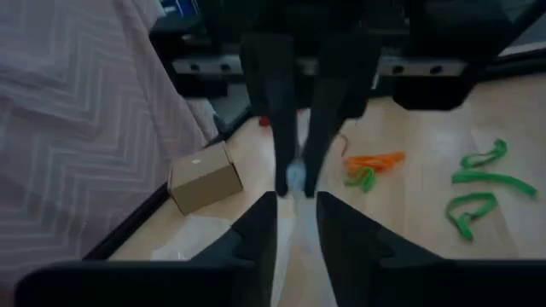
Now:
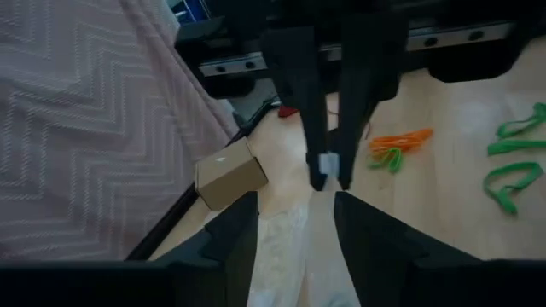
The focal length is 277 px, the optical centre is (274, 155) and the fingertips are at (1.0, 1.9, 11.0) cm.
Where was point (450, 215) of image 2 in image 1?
[414, 236]
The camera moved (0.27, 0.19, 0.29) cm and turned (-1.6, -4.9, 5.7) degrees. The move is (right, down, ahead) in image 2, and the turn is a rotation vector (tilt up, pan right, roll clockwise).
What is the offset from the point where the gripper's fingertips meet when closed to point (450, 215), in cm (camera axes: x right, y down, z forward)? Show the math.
Match in image 1: (414, 236)
Lens distortion: small
With the camera's turn undone = (414, 236) rotated by (1.6, 4.9, -5.7) degrees = (451, 215)
Disparity in x = 451 - 450 = 1 px, too small to triangulate
Depth ≈ 25.6 cm
Right of the camera = (x - centre x) × depth / focal length = (450 - 274) × 25.6 / 277 = 16.3 cm
Down from the camera = (y - centre y) × depth / focal length = (215 - 155) × 25.6 / 277 = 5.5 cm
Offset = (right, down, depth) - fingertips = (16.3, 5.5, 25.6) - (1.0, 1.9, 11.0) = (15.3, 3.6, 14.6) cm
Between the fingers? no
